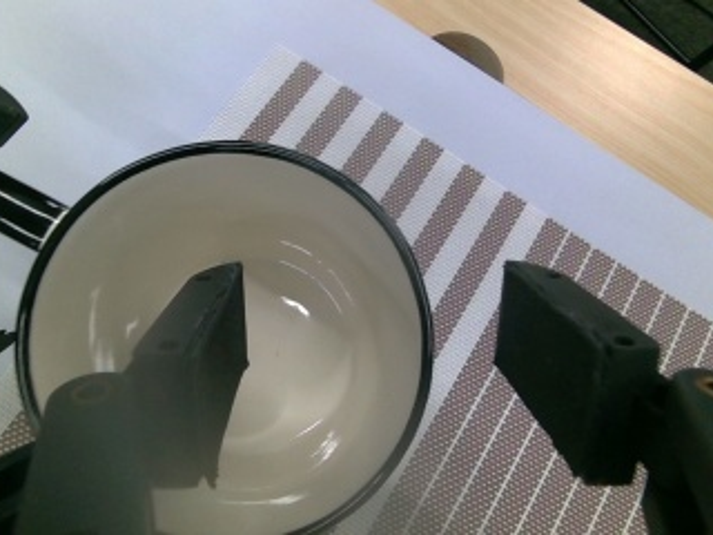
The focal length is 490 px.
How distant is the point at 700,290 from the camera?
0.757ft

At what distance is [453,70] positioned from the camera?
0.24 metres

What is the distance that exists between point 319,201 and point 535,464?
0.15 metres

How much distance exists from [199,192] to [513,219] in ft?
0.50

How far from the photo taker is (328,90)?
228 mm

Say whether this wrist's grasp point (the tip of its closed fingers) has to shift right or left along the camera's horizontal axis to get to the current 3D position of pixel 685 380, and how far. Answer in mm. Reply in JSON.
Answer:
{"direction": "right", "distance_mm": 43}

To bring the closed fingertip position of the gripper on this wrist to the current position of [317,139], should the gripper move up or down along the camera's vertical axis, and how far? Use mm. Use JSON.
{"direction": "up", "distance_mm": 65}

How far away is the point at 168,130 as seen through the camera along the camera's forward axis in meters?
0.21

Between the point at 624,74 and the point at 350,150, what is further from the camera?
the point at 624,74

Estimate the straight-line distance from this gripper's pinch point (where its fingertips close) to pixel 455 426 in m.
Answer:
0.11

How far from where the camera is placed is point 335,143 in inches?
8.73

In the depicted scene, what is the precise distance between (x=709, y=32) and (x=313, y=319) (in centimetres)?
134.4

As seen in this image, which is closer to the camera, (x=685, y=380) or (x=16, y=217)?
(x=685, y=380)

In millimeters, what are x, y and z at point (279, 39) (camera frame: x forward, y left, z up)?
(231, 37, 110)

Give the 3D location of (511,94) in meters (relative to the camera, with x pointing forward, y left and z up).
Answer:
(0.241, -0.076, 0.085)

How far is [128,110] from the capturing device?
21.2cm

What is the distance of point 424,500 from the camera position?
0.19 m

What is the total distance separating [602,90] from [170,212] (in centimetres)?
25.2

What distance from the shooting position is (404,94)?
233 millimetres

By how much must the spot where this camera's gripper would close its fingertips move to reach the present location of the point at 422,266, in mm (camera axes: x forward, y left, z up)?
(101, -26, 7)

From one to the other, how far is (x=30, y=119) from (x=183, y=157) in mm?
147

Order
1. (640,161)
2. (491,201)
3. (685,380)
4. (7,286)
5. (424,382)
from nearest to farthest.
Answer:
(685,380) < (424,382) < (7,286) < (491,201) < (640,161)

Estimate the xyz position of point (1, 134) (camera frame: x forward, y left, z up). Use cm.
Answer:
(14.4, 11.1, 4.1)

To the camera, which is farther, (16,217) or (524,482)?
(524,482)

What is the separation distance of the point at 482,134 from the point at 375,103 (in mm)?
53

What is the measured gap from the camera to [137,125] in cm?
21.1

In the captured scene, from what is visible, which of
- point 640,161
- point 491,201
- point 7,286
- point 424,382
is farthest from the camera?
point 640,161
